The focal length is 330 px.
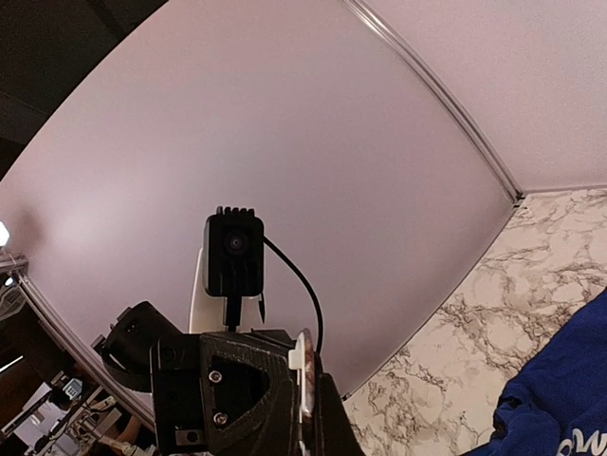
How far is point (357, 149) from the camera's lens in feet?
2.228

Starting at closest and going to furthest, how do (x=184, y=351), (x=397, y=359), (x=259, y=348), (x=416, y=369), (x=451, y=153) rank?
(x=259, y=348)
(x=184, y=351)
(x=416, y=369)
(x=397, y=359)
(x=451, y=153)

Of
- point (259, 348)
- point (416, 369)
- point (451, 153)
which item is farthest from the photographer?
point (451, 153)

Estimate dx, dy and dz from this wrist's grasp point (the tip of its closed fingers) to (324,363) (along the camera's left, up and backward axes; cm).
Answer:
(-6.3, -24.7, -57.5)

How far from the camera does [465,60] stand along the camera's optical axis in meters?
0.569

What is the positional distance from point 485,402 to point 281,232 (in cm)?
48.1

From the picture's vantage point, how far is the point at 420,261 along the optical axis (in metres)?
0.694

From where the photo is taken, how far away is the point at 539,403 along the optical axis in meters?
0.270

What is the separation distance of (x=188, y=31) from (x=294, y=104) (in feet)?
1.022

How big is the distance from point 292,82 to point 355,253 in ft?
1.283

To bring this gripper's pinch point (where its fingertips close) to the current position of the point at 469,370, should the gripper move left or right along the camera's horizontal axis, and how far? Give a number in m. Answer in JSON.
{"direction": "right", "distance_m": 0.267}

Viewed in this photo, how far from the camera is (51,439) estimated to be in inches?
21.43

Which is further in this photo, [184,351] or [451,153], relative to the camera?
[451,153]

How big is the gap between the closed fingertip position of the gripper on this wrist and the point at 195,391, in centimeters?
8.8

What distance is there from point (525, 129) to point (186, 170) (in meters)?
0.726

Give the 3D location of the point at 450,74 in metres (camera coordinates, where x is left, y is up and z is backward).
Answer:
(-0.357, 0.346, -0.638)

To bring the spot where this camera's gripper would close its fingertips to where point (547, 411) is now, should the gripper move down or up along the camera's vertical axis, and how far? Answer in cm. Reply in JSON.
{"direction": "down", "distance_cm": 16.0}

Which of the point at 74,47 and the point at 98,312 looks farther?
the point at 74,47

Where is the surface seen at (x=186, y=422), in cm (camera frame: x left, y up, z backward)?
(5.8, -10.4, -14.6)

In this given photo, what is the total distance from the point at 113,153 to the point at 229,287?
59.2 centimetres

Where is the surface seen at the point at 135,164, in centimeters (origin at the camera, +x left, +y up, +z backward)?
(33.9, 12.9, -62.7)

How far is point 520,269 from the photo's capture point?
19.60 inches

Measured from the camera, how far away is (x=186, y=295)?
0.640 metres

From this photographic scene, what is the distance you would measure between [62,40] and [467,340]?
3.283 m

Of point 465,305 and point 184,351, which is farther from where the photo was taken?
point 465,305

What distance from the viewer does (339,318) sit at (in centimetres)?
67.3

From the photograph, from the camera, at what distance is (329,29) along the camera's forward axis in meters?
0.674
